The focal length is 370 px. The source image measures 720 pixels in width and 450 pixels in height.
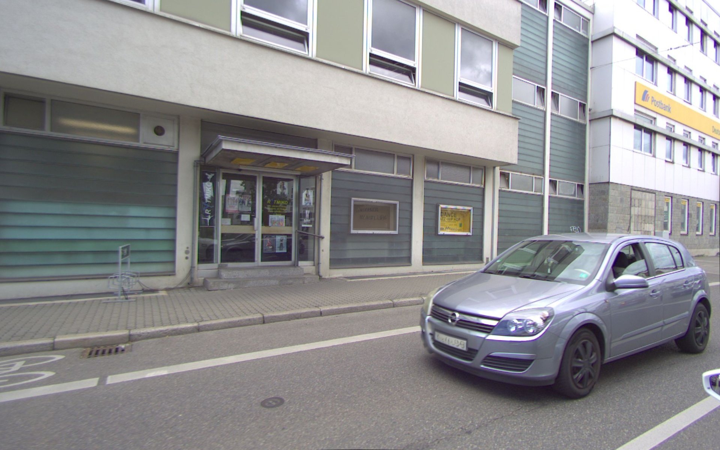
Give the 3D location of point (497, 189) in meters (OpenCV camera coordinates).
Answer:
(5.14, -1.40, 14.13)

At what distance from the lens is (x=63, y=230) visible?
7226 mm

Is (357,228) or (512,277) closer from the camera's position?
(512,277)

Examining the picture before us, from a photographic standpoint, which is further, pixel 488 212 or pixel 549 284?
pixel 488 212

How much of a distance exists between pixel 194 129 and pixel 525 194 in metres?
12.4

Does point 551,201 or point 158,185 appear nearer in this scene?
point 158,185

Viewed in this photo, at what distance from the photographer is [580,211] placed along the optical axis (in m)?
17.2

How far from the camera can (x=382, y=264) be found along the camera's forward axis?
11.2 metres

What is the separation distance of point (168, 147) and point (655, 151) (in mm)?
22700

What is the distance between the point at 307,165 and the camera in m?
8.55

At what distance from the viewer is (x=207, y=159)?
26.9 ft

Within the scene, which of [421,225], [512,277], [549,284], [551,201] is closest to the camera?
[549,284]

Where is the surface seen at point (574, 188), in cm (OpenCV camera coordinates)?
(991, -178, 1727)

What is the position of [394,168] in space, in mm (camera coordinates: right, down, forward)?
(995, -1776, 11522)

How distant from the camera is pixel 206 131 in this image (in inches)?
375

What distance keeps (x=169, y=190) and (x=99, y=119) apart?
8.56ft

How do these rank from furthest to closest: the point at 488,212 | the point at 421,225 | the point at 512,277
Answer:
the point at 488,212, the point at 421,225, the point at 512,277

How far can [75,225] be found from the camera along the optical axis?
7.30m

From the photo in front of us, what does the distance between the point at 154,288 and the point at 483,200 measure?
10825 millimetres

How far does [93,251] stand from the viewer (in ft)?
24.5

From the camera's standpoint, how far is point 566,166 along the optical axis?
16.7 m

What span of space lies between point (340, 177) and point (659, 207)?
18.9m

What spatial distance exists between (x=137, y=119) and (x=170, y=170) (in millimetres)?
1162
